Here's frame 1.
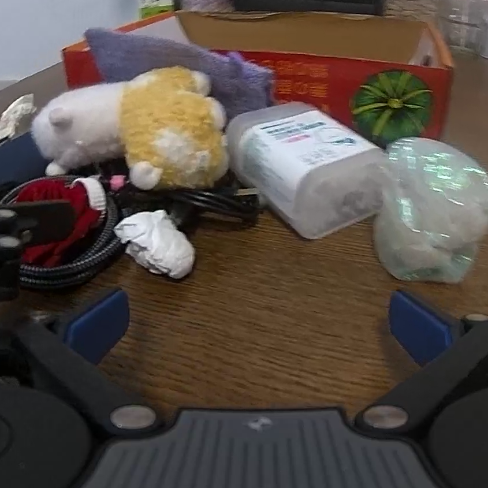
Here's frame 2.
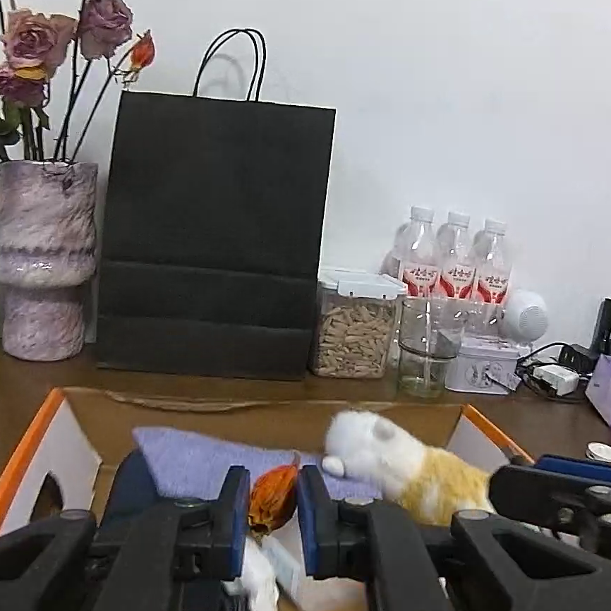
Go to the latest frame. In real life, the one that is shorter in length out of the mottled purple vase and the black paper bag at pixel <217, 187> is the mottled purple vase.
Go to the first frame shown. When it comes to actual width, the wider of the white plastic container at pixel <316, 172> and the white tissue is the white plastic container.
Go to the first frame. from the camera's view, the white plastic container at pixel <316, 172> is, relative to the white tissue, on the right.
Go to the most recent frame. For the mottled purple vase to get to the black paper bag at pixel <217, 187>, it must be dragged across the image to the right.
